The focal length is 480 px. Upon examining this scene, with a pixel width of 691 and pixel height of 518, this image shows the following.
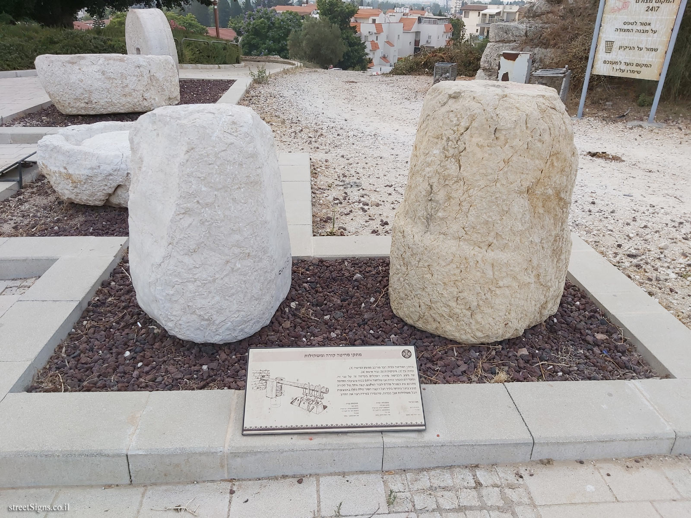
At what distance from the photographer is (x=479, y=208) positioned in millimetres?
2580

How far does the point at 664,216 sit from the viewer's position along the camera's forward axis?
206 inches

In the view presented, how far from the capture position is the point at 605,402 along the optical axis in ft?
8.23

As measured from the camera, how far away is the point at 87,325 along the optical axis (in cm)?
306

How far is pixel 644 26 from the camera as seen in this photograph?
838cm

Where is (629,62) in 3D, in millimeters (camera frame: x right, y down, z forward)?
(5162, -3563, 8688)

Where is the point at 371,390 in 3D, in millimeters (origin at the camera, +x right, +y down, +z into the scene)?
(130, 653, 2383)

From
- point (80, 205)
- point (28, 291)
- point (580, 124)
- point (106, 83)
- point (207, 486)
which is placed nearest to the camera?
point (207, 486)

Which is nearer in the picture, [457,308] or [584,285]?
[457,308]

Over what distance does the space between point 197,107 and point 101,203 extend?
2769mm

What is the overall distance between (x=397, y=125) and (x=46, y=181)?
582 centimetres

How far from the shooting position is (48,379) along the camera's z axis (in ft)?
8.71

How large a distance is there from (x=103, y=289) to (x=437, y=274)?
2.36 meters

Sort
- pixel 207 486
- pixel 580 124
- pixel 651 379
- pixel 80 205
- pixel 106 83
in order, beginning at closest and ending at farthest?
1. pixel 207 486
2. pixel 651 379
3. pixel 80 205
4. pixel 106 83
5. pixel 580 124

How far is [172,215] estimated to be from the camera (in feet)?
7.86

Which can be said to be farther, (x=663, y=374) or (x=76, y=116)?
(x=76, y=116)

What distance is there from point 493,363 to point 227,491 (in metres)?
1.62

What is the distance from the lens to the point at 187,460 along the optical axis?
7.22ft

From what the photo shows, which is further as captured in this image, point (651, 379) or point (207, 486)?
point (651, 379)

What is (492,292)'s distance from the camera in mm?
2721

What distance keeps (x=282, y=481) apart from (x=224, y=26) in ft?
280

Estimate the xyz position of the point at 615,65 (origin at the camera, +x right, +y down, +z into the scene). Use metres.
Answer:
(4.98, -3.57, 8.84)

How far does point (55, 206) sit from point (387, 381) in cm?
438
